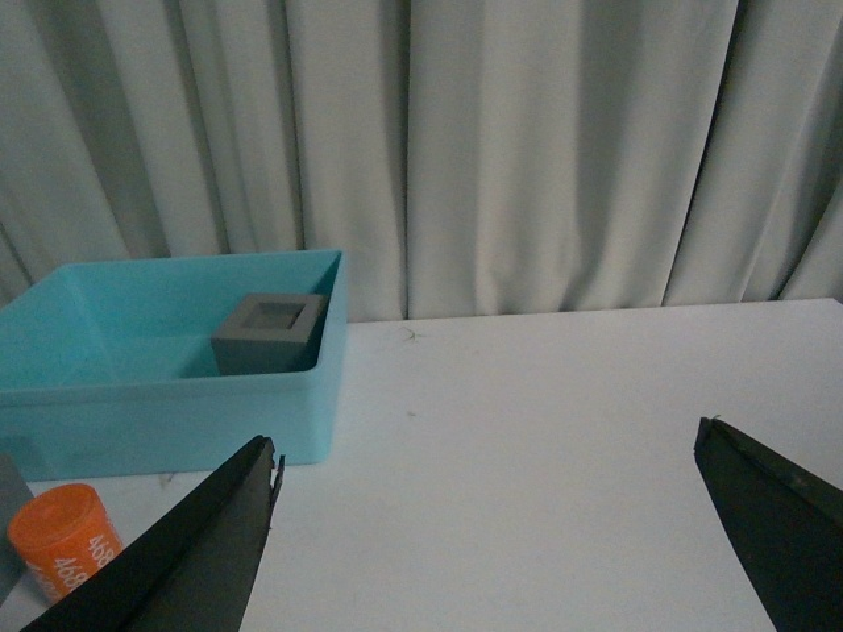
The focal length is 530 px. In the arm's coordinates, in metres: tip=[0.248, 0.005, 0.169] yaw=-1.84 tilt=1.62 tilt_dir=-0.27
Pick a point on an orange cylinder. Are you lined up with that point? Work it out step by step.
Orange cylinder: pixel (59, 541)
Where the gripper would land if it went straight down: below the image
Error right in the image: about -0.223 m
Error up in the image: about 0.127 m
Image right, in the arm's axes = (cos(yaw), sin(yaw)) = (cos(-1.84), sin(-1.84)) = (-0.266, -0.964)
Image up, in the arm's axes = (-sin(yaw), cos(yaw)) = (0.964, -0.266)
Move = error right * image right + error up * image up = -0.223 * (-0.266, -0.964) + 0.127 * (0.964, -0.266) = (0.182, 0.181) m
Goal = tip + move = (0.248, 0.005) + (0.182, 0.181) = (0.430, 0.186) m
Length of the move = sqrt(0.182^2 + 0.181^2) = 0.257 m
Lined up (within 0.02 m)? 0.257 >= 0.02, so no
